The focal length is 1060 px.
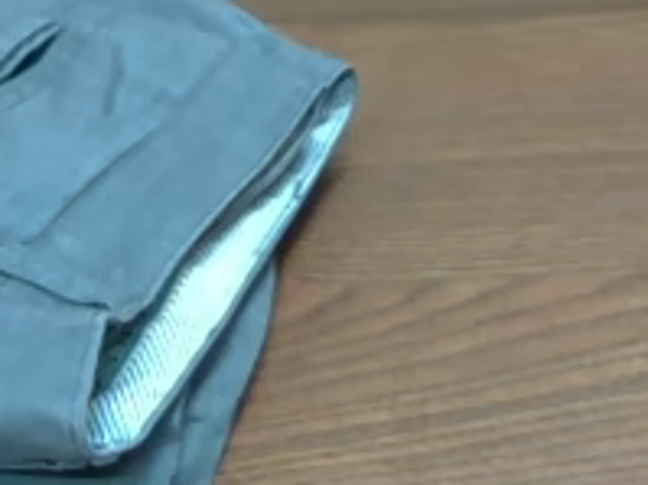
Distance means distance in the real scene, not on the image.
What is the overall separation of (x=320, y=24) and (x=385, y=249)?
0.748 feet

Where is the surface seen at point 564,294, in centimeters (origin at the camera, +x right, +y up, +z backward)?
(9.0, -1.9, -38.8)

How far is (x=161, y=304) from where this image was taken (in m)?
0.335

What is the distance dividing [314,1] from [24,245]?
0.328 m

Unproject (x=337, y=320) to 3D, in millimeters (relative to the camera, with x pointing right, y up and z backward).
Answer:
(6, -28, -389)

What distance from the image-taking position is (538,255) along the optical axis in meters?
0.409

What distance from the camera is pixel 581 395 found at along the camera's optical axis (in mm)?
344

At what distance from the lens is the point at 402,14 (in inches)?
24.18

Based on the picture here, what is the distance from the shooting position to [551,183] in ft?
1.479

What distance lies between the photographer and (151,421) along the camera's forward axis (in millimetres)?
306

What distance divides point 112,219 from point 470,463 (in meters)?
0.135

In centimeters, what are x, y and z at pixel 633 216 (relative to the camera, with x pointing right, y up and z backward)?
(12.8, 1.1, -42.6)

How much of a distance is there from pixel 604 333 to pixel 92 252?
6.85 inches

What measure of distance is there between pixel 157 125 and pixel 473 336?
5.29 inches

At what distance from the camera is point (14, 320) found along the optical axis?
29.9 cm

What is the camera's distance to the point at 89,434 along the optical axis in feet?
0.945

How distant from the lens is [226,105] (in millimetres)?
399

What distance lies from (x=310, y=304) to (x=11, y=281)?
0.391 feet
